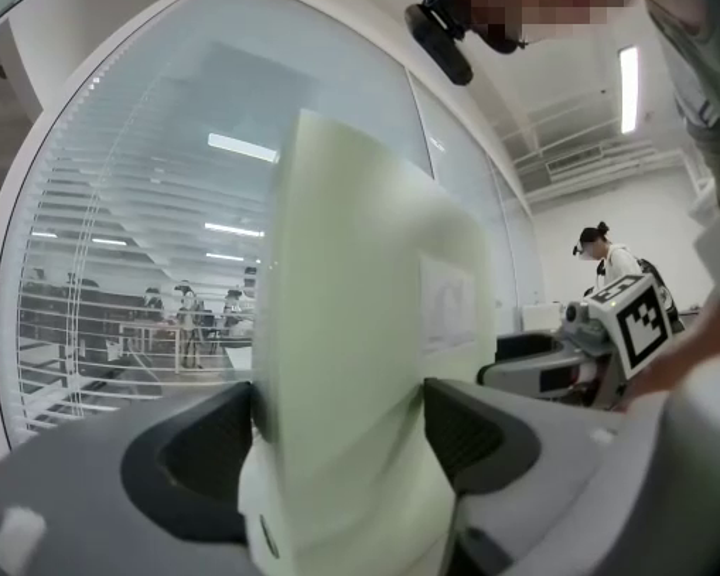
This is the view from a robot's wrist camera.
The z-distance from the camera to the spot at pixel (331, 367) is 67mm.
The spot at pixel (316, 364) and the box at (350, 348) sit about 13mm from each other.
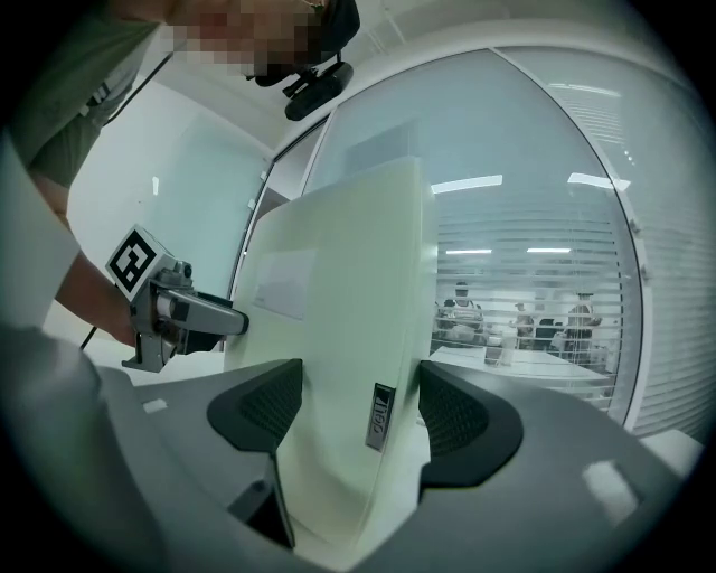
The z-distance from the camera to the small grey tag at (382, 416) is 67mm.
The small grey tag at (382, 416) and the spot at pixel (465, 196) sit about 446mm from each other.
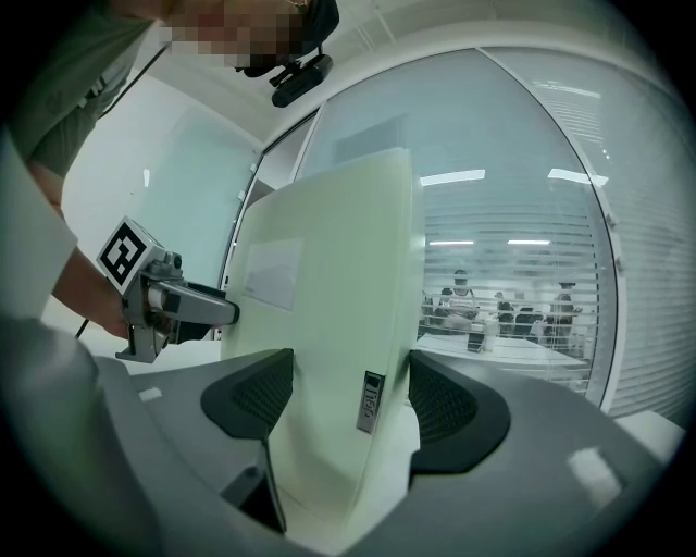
The z-distance from the camera to the box at (338, 327) is 84mm.
The small label at (370, 401) and the spot at pixel (325, 391) sit about 27mm from each other.
